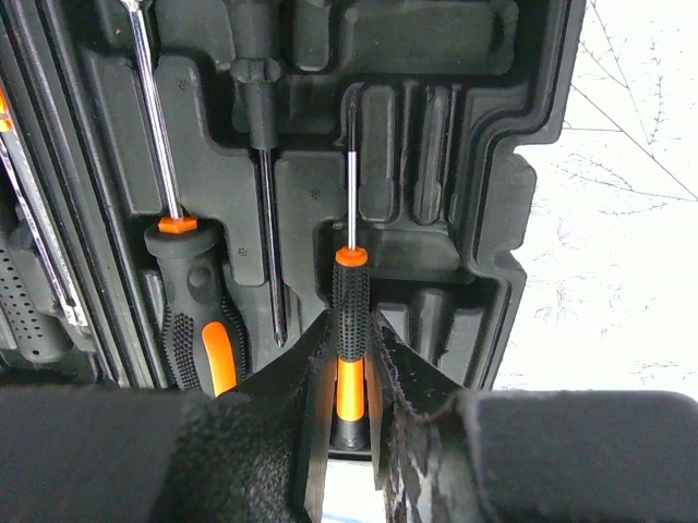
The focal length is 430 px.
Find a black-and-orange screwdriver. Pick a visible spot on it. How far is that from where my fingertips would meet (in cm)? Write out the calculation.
Where the fingertips would meet: at (350, 319), depth ~ 14.9 cm
Black-and-orange screwdriver: at (350, 278), depth ~ 14.4 cm
Forward = object depth - fingertip depth = 14.4 - 14.9 = -0.5 cm
Right of the fingertips ~ 0.0 cm
Down from the fingertips ~ -1.5 cm
Straight-line distance = sqrt(forward**2 + right**2 + down**2) = sqrt((-0.5)**2 + 0.0**2 + (-1.5)**2) = 1.6 cm
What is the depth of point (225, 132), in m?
0.138
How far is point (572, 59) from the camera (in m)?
0.107
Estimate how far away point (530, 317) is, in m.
0.184
